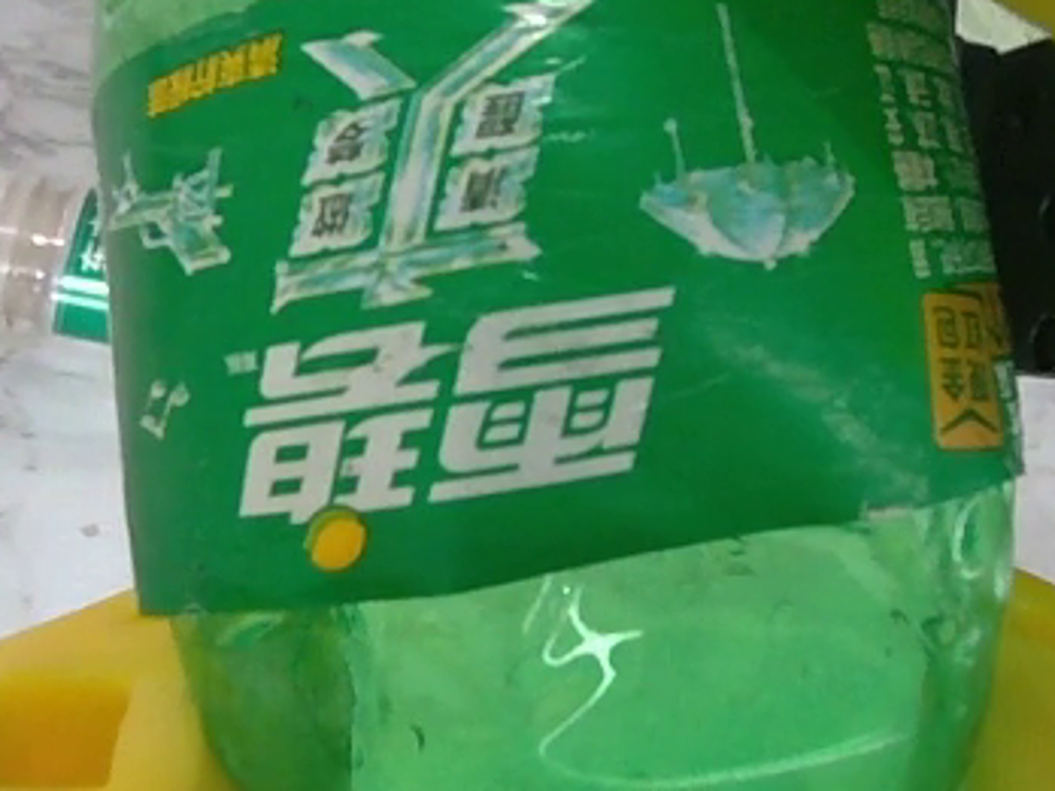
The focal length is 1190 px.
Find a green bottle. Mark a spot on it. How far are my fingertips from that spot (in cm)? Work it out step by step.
Where the fingertips would meet: at (623, 634), depth ≈ 9.5 cm
Green bottle: at (559, 331), depth ≈ 6.4 cm
Forward = object depth − fingertip depth = 6.4 − 9.5 = -3.1 cm
Right of the fingertips ≈ -0.4 cm
Down from the fingertips ≈ -2.6 cm
Total distance = √(forward² + right² + down²) = √((-3.1)² + (-0.4)² + (-2.6)²) = 4.1 cm
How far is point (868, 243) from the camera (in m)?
0.068
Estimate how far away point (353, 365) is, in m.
0.065
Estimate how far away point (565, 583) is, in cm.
6.4
